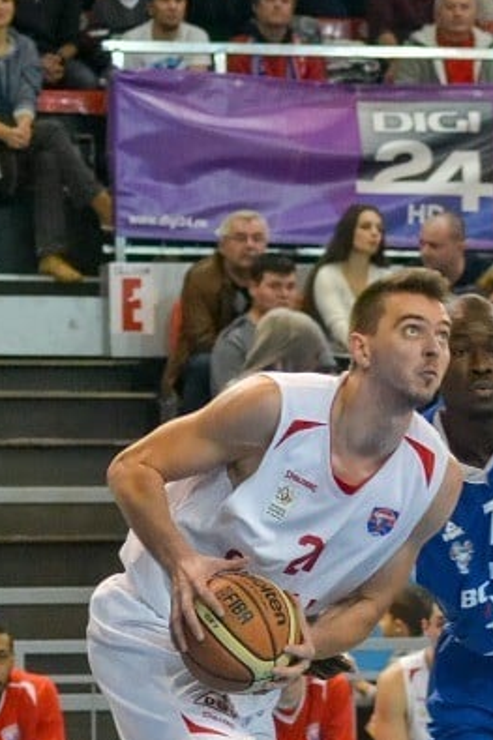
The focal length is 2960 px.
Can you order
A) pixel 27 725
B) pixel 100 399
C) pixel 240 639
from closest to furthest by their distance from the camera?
1. pixel 240 639
2. pixel 27 725
3. pixel 100 399

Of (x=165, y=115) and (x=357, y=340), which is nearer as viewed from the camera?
(x=357, y=340)

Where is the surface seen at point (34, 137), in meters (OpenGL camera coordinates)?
(-1.16, 1.27, -16.44)

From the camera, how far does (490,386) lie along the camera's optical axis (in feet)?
23.4

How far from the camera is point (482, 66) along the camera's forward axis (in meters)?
17.9

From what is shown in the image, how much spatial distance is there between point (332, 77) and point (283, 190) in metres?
1.24

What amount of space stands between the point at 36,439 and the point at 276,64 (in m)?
2.89

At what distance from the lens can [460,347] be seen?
7163 mm

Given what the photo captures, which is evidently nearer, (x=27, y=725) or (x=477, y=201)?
(x=27, y=725)

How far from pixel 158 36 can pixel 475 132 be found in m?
1.87

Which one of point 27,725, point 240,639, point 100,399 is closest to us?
point 240,639

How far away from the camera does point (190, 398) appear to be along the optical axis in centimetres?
1518

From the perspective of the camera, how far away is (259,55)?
17262 millimetres

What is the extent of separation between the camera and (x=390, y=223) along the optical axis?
55.0 feet

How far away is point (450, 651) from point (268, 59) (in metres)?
10.5

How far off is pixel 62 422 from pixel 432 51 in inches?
124

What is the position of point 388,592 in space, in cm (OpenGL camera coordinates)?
(33, -52, -684)

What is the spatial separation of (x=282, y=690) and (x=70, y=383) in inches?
390

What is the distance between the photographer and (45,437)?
1611 centimetres

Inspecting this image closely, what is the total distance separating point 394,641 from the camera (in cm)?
1310

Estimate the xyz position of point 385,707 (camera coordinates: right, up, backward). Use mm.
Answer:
(581, -1414, -12351)

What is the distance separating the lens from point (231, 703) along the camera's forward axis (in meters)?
6.60

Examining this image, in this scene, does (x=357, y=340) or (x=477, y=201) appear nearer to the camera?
(x=357, y=340)
